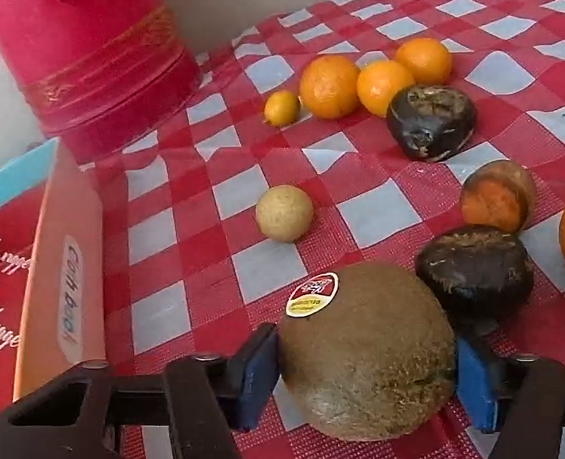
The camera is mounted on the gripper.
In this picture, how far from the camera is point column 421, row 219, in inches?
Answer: ~8.2 in
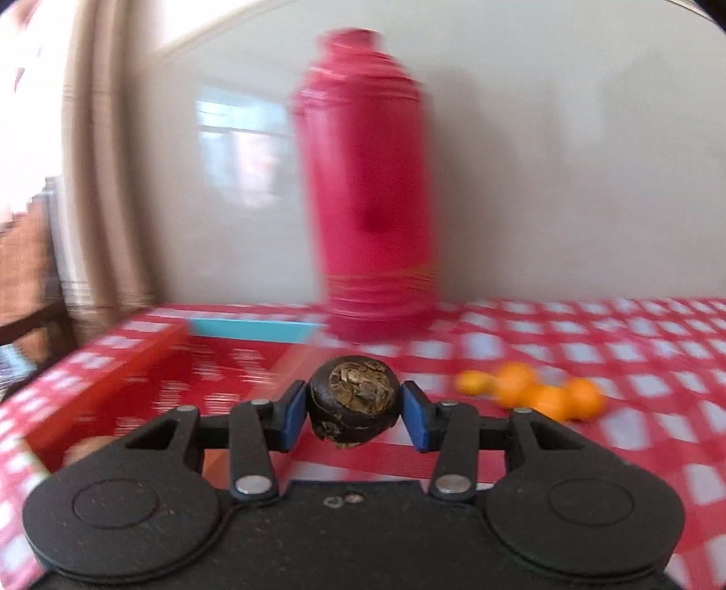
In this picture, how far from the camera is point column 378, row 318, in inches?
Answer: ~14.1 in
